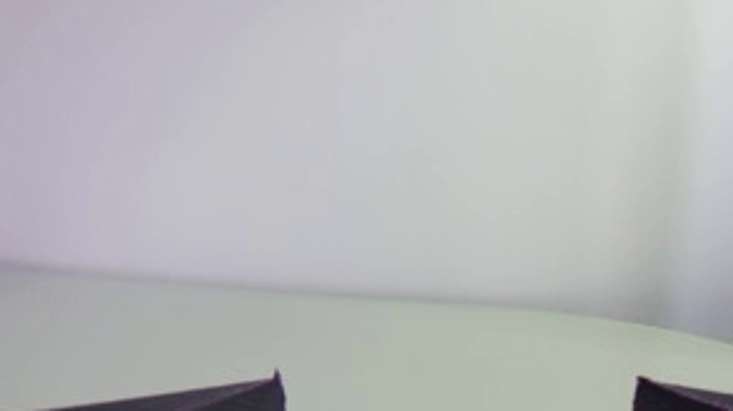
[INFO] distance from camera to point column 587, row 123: 74.5 centimeters
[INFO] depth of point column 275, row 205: 80.4 centimeters
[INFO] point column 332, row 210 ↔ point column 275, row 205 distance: 8.3 centimeters
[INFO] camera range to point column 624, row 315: 77.7 centimeters
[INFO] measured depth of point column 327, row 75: 77.2 centimeters
